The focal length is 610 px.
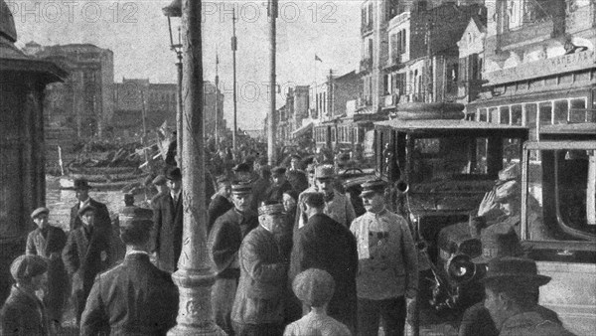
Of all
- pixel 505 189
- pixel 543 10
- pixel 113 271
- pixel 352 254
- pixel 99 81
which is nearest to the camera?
pixel 113 271

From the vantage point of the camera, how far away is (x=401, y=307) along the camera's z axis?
5.55 metres

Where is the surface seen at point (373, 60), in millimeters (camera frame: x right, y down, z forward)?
(5277, -7485, 42031)

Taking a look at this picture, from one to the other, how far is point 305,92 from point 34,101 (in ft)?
194

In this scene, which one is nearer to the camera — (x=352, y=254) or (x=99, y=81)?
(x=352, y=254)

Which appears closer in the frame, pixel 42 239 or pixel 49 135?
pixel 42 239

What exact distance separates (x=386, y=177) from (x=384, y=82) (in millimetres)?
32949

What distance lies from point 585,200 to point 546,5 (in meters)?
20.2

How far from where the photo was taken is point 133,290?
3.92 metres

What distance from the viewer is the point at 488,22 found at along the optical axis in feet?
88.1

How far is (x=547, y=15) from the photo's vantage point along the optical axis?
73.6 feet

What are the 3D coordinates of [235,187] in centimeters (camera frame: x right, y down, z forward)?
(-64, 20, 623)

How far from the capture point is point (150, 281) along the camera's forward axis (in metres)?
3.98

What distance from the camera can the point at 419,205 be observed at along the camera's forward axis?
8359 mm

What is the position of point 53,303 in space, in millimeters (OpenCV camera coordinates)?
(-2823, 1563, 6977)

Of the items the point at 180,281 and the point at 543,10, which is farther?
the point at 543,10

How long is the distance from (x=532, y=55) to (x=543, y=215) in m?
19.8

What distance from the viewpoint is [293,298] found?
18.4 ft

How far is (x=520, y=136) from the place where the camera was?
8664 mm

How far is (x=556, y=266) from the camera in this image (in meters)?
4.57

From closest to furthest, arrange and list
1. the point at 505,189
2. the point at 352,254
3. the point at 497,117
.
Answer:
1. the point at 352,254
2. the point at 505,189
3. the point at 497,117

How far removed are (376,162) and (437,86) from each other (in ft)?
75.9

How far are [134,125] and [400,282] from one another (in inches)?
2109
